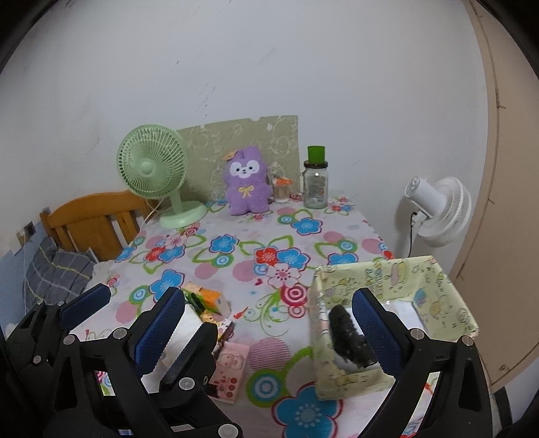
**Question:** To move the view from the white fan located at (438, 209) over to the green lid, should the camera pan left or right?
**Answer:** left

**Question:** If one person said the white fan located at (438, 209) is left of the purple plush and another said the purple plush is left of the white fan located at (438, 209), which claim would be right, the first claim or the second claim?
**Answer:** the second claim

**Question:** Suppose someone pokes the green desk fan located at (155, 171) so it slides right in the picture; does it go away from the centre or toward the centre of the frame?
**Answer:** toward the centre

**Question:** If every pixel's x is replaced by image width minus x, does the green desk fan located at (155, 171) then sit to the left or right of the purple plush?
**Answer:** right

